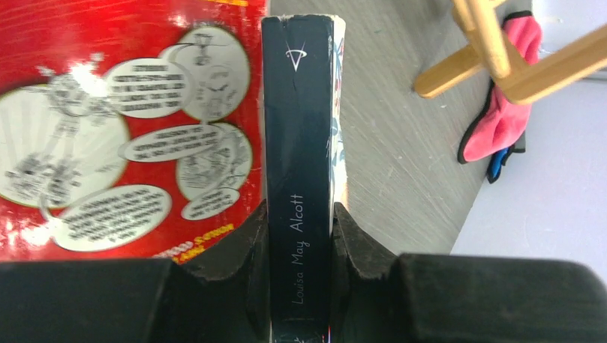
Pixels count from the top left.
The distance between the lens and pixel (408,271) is 37 mm.
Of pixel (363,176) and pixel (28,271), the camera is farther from pixel (363,176).
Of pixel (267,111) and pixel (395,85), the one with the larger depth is pixel (395,85).
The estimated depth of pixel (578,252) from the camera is 576 mm.
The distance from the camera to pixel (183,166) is 159 mm.
